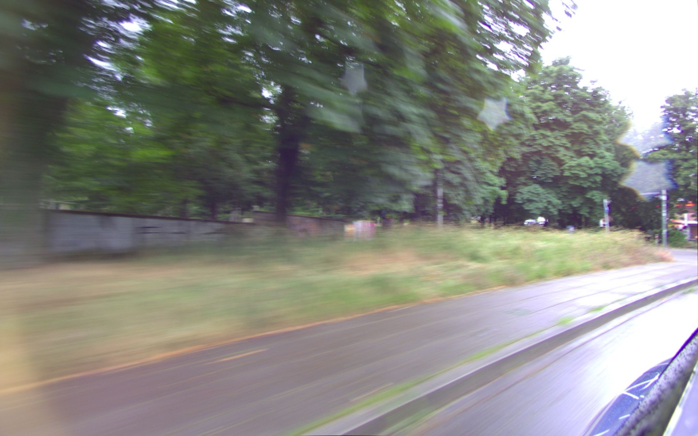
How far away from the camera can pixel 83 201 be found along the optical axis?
65.0 feet

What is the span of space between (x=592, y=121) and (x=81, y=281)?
40.2 m

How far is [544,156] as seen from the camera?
3560 centimetres

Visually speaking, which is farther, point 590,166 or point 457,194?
point 590,166

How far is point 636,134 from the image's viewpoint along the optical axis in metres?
37.2

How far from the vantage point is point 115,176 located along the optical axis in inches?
533

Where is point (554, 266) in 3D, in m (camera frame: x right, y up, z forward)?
(5.37, -1.28, 9.19)

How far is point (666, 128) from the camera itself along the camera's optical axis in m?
30.4

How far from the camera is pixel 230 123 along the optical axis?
5.91m

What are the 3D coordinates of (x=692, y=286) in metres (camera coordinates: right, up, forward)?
(8.30, -1.67, 8.61)

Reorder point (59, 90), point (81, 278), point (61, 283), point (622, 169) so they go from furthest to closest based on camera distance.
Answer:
1. point (622, 169)
2. point (81, 278)
3. point (61, 283)
4. point (59, 90)

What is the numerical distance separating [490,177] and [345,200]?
72.4 ft

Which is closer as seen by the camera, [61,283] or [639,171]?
[61,283]

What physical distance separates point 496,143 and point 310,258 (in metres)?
17.3

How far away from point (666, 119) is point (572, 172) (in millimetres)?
8708

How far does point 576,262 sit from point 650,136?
103ft

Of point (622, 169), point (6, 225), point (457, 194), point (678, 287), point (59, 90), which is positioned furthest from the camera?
point (622, 169)

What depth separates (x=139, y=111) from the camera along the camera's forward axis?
5.05 metres

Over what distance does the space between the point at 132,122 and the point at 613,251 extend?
19.6 m

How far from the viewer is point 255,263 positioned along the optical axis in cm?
676

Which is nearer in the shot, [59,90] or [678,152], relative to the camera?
[59,90]

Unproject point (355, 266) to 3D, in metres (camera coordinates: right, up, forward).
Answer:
(0.22, -1.02, 7.22)

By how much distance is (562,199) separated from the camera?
104ft
